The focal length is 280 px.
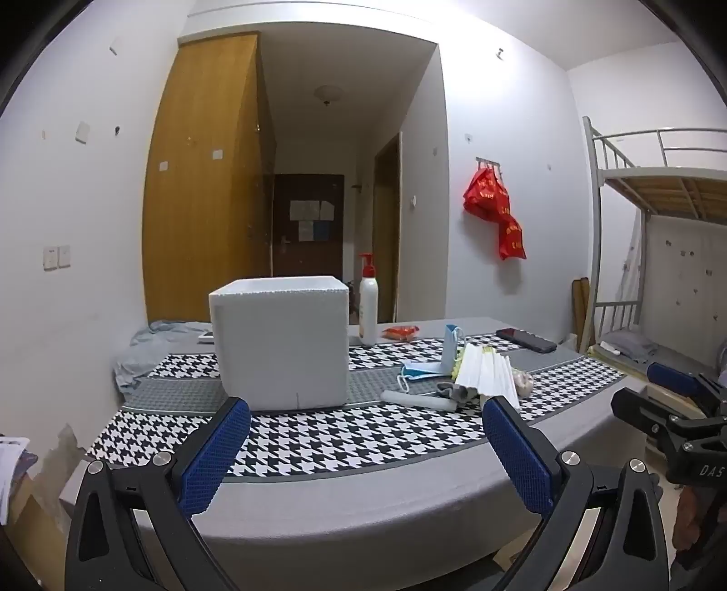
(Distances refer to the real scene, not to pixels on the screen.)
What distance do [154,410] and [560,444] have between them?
1.814ft

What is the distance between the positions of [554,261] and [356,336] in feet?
6.540

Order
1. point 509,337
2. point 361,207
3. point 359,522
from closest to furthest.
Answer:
point 359,522, point 509,337, point 361,207

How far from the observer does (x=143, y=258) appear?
4.133ft

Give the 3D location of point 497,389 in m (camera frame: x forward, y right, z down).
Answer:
(0.350, 0.184, 0.102)

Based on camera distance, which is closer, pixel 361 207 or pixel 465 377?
pixel 465 377

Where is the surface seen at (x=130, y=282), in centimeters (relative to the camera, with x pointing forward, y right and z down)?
(112.8, -129.8, -18.7)

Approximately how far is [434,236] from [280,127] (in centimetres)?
277.3

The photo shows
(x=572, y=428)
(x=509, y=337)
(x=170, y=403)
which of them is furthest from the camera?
(x=509, y=337)

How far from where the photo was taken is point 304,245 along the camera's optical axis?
12.910 feet

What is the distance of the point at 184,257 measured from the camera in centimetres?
133.8

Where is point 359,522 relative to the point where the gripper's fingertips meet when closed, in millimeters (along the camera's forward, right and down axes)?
(57, -5, 137)

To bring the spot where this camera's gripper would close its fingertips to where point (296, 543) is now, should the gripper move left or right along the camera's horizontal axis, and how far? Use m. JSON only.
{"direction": "left", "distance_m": 0.056}

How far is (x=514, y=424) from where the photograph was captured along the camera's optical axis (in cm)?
8.4

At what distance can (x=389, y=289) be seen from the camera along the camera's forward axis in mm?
3114

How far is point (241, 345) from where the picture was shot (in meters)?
0.318

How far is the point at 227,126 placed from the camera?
1201 mm

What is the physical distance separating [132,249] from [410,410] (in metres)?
1.649

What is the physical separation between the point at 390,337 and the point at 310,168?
3.836 m

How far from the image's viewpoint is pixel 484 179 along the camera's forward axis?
4.830 feet

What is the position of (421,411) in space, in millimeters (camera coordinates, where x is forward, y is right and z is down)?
(361, 77, 130)

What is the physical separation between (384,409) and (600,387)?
41.4 centimetres

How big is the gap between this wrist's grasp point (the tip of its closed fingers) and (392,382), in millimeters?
330

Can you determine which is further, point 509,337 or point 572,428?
point 509,337

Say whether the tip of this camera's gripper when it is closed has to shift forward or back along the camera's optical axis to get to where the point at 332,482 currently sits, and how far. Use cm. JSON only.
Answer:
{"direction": "forward", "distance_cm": 10.4}

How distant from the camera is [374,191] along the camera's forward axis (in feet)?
9.641

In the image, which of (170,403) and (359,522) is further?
(170,403)
